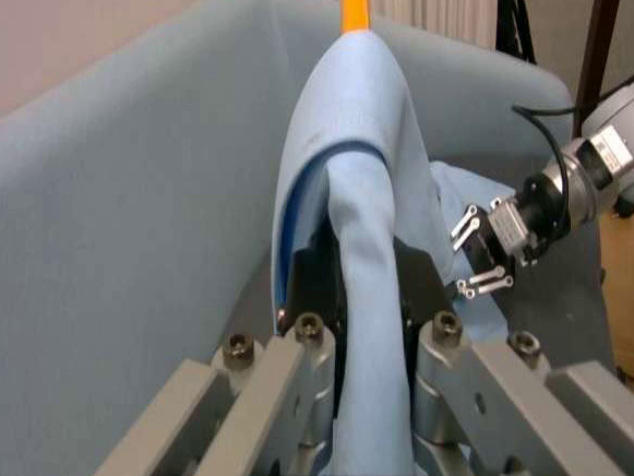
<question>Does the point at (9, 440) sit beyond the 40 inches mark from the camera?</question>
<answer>No</answer>
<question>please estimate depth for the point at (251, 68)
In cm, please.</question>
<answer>It's about 73.0 centimetres away.</answer>
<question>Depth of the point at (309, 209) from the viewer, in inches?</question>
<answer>It's roughly 5.2 inches from the lens.</answer>
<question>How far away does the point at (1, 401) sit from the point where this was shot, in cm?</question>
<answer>38.1 centimetres.</answer>
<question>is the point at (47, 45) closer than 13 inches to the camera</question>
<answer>No</answer>
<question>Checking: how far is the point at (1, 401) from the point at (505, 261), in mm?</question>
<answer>Roughly 582 millimetres.</answer>
